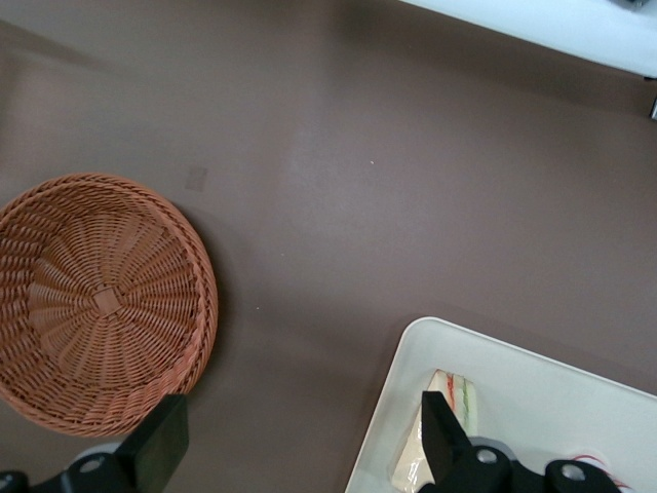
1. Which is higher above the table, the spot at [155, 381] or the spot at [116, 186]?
the spot at [116, 186]
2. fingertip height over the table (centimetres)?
31.6 cm
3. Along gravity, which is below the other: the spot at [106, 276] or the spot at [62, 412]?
the spot at [106, 276]
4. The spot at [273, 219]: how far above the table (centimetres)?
0.0 cm
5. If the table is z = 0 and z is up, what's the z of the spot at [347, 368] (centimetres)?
0.0 cm
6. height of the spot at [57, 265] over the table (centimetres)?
1.5 cm
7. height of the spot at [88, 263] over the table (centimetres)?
1.6 cm
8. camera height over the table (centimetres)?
47.9 cm
